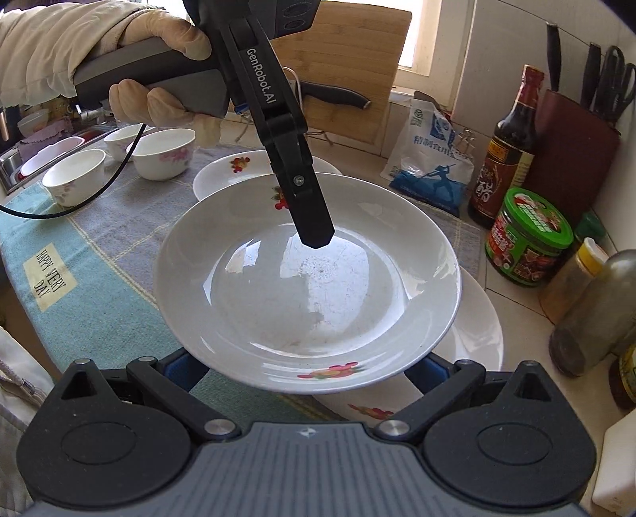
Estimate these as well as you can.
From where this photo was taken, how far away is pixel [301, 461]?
Roughly 46 mm from the viewpoint.
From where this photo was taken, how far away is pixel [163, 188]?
Roughly 370 mm from the viewpoint.
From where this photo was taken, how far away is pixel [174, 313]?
Roughly 117 mm from the viewpoint.
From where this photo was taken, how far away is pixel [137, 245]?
Roughly 283 mm from the viewpoint.
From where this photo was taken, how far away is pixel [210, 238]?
Roughly 176 mm from the viewpoint.
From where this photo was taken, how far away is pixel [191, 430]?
Roughly 55 mm from the viewpoint.
